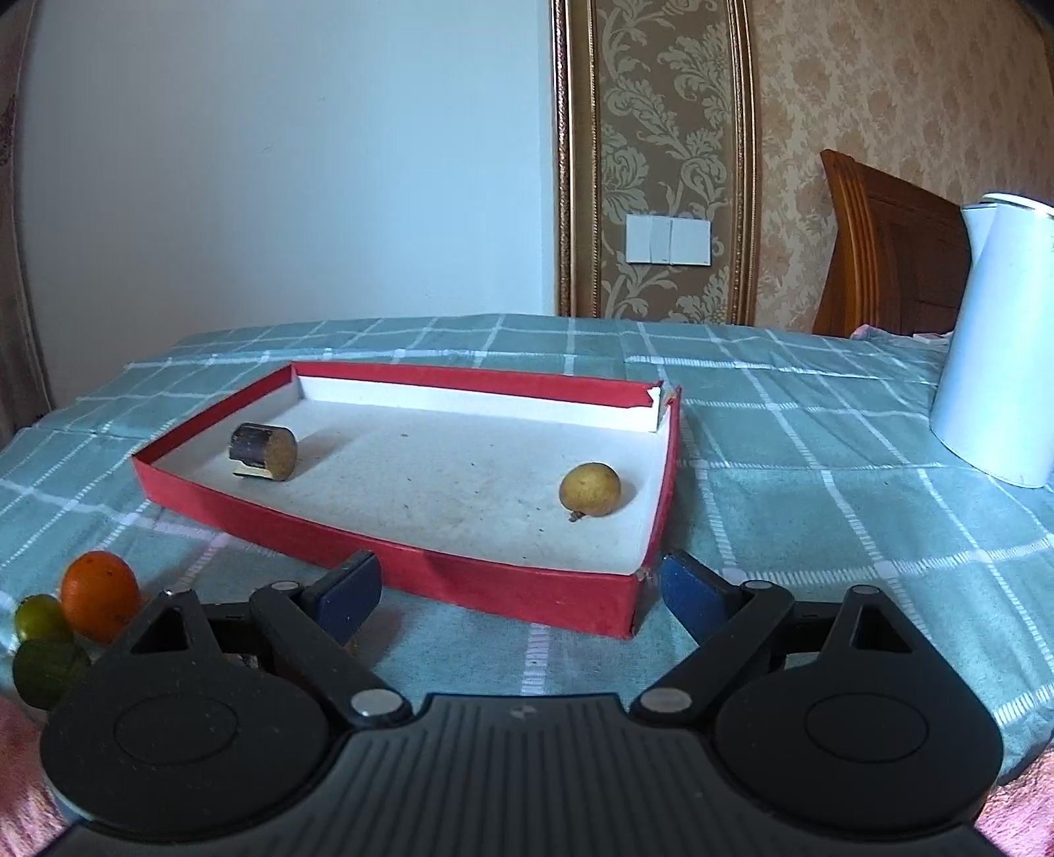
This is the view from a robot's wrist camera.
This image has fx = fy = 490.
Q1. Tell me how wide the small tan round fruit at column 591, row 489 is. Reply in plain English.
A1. The span of the small tan round fruit at column 591, row 489 from edge to edge is 30 mm.

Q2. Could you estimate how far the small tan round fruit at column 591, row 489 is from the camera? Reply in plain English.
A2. From where the picture was taken, the small tan round fruit at column 591, row 489 is about 235 mm away.

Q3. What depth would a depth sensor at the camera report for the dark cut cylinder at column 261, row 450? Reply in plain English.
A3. The distance from the camera to the dark cut cylinder at column 261, row 450 is 261 mm.

